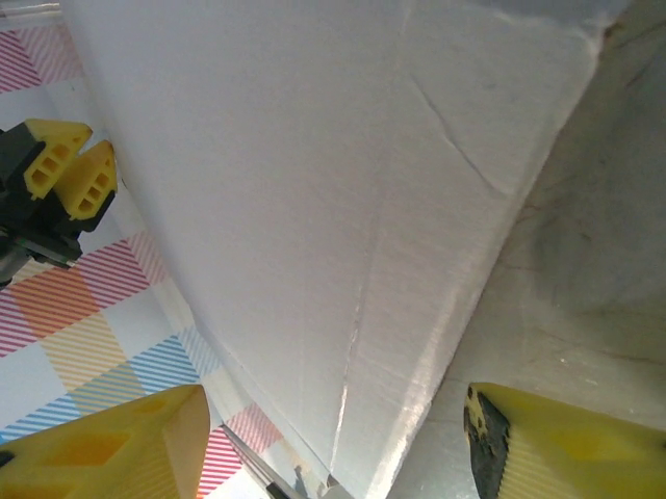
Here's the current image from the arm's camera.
Can you tell how far the spot at (x=510, y=269) is from the camera (cm)? -> 8.1 cm.
Is the spot at (x=354, y=20) in excess of 20 cm from the lens? Answer yes or no. -> No.
nearer the camera? the spot at (x=173, y=224) or the spot at (x=349, y=344) -> The spot at (x=349, y=344).
Looking at this photo, what's the depth of the spot at (x=431, y=182) (cm)? -> 8.7 cm.
Is the spot at (x=379, y=336) more remote from the camera than the spot at (x=373, y=424)? Answer yes or no. -> No.
Please compute the straight-line distance between the spot at (x=431, y=182) and the spot at (x=510, y=269). Use cm. -> 2.4 cm.
